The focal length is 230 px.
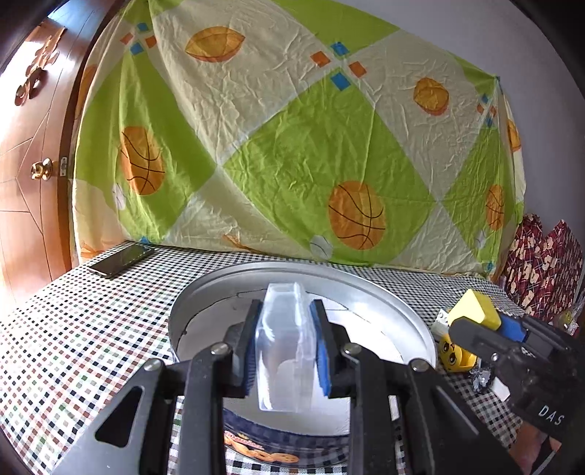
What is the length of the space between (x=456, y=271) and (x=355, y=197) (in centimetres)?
44.1

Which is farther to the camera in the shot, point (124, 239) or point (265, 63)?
point (124, 239)

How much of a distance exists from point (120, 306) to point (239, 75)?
0.490 metres

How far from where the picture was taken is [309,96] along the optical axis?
1.294 feet

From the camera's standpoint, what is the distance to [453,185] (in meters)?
0.479

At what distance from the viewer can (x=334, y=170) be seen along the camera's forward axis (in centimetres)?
45.2

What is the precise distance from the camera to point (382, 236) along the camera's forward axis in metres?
0.512

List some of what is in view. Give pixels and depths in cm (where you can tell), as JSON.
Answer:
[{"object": "clear plastic box", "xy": [283, 351]}, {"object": "checked tablecloth", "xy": [73, 329]}, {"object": "round metal tin", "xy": [384, 292], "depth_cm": 27.7}]

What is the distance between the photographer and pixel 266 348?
0.091 metres

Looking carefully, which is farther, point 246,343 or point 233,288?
point 233,288

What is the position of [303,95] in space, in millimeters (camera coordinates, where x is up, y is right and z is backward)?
(328, 37, -393)

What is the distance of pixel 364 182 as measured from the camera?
0.464 meters

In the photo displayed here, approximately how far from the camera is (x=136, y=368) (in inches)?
6.53

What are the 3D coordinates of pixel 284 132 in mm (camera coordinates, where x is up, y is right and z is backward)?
(243, -3, -418)

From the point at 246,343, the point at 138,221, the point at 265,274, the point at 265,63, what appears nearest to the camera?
the point at 246,343

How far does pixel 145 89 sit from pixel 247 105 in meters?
0.265

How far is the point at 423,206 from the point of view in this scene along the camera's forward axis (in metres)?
0.494

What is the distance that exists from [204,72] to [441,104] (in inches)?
24.02
